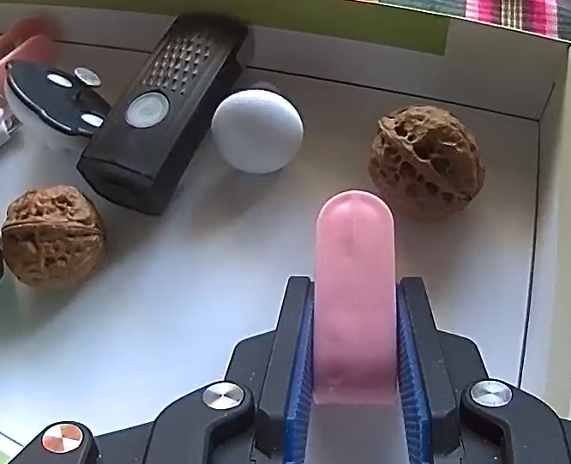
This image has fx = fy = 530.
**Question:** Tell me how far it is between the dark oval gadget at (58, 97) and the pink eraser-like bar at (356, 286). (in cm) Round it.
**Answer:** 11 centimeters

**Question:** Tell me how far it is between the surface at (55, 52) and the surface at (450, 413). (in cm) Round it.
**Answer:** 19 centimeters

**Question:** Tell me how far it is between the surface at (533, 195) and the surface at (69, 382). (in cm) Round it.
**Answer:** 14 centimeters

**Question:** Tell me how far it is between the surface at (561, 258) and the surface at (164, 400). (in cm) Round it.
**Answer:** 10 centimeters

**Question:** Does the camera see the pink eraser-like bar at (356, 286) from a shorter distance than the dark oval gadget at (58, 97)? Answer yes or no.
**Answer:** Yes

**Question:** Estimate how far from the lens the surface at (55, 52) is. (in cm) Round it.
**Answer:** 19 centimeters

